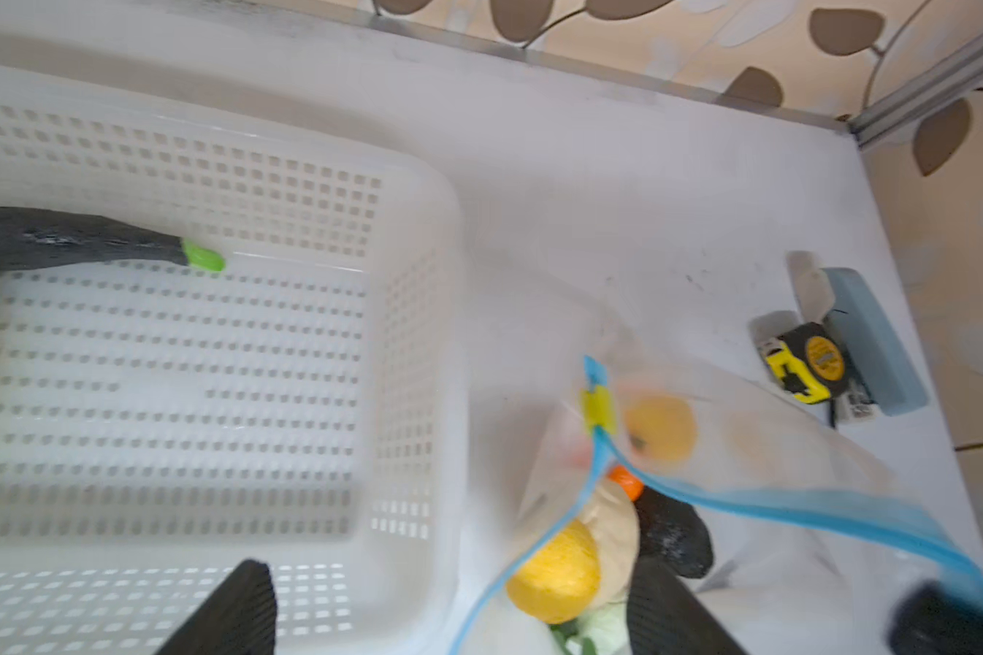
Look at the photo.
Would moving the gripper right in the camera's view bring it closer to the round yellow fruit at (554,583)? Yes.
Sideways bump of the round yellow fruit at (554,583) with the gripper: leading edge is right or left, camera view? Right.
